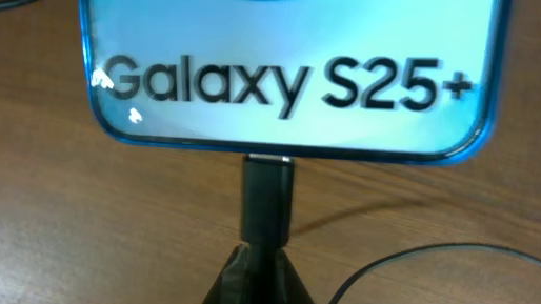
Q1. Measure how far the phone located at (x=319, y=54) is from the gripper's fingertips.
Options: 0.034 meters | 0.061 meters
A1. 0.061 meters

